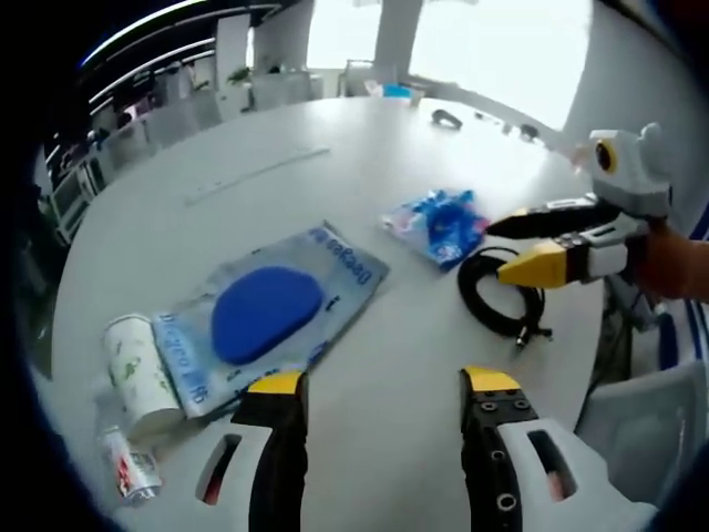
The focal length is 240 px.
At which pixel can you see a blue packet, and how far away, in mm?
(438, 221), 270 mm

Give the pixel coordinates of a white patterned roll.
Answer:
[140, 371]

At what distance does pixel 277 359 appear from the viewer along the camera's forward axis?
0.164m

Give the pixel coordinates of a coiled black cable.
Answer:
[499, 294]

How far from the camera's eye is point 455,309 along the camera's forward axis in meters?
0.220

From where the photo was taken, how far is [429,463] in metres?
0.129

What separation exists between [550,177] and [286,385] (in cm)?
87.0

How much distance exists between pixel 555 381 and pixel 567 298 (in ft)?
0.440

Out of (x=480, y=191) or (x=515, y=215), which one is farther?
(x=480, y=191)

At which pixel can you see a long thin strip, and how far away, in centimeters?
(255, 175), 34.5 centimeters

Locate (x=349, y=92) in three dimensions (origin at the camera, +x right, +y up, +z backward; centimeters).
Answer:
(-19.5, 129.8, -131.9)

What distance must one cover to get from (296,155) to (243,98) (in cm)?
382.5

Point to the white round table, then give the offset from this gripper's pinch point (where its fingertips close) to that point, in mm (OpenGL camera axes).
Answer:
[332, 143], offset (-93, 334, -329)

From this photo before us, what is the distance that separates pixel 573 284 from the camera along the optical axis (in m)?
0.267

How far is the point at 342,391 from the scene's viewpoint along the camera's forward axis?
0.531 ft

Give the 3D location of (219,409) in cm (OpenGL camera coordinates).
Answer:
(-12.1, -10.5, -12.8)

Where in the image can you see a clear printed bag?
[267,310]

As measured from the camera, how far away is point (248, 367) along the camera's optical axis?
0.155 meters

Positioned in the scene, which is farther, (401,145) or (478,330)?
(401,145)

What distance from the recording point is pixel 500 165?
0.518 m

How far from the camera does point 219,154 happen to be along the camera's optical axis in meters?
0.408

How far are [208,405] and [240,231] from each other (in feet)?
0.680

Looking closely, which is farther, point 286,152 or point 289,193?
point 286,152
